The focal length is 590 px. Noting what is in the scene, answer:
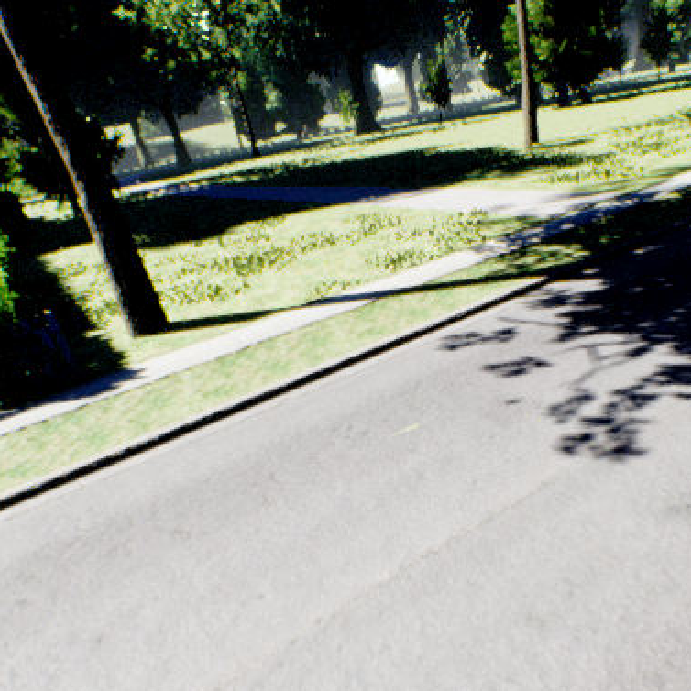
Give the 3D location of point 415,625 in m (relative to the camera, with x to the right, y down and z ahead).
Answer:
(0.52, 2.09, 4.11)

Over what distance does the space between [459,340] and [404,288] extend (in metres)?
3.08

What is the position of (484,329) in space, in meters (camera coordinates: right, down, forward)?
(2.29, -0.24, 9.40)

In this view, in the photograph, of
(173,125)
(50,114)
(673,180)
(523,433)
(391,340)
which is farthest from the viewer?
(173,125)

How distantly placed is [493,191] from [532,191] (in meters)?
1.77

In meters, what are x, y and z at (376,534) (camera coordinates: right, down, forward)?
(0.30, 1.74, 5.22)

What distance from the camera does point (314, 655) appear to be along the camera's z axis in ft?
13.5

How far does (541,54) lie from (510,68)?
190 inches

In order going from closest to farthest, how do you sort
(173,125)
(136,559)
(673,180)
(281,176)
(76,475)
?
(136,559) → (76,475) → (673,180) → (281,176) → (173,125)

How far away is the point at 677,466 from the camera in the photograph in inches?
200

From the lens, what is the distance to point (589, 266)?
11.3m

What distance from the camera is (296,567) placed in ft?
16.6

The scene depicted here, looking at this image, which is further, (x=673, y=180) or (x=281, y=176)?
(x=281, y=176)

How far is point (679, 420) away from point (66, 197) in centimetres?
4744

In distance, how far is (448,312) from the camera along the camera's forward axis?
400 inches

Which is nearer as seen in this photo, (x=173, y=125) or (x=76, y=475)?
(x=76, y=475)

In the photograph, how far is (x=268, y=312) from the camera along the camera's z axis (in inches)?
503

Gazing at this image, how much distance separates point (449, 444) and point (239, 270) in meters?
11.8

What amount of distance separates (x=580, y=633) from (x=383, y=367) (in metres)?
5.50

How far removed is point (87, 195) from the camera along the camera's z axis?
1215cm

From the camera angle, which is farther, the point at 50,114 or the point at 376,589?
the point at 50,114

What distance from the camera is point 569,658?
11.5 ft

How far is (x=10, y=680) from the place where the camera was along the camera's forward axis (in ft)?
15.3
